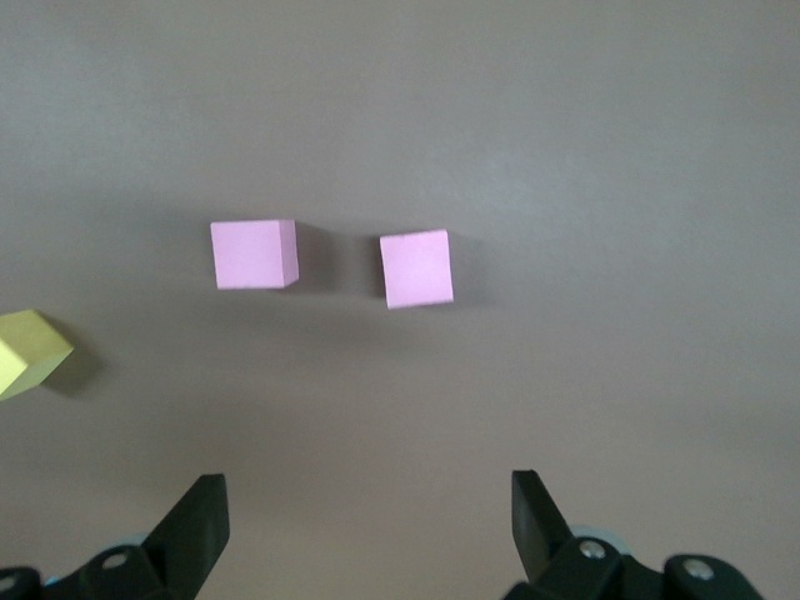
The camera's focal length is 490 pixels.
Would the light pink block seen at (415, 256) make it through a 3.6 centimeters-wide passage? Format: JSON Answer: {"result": false}
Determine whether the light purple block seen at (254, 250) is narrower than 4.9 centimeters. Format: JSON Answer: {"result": false}
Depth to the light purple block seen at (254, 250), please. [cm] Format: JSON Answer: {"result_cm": 42.8}
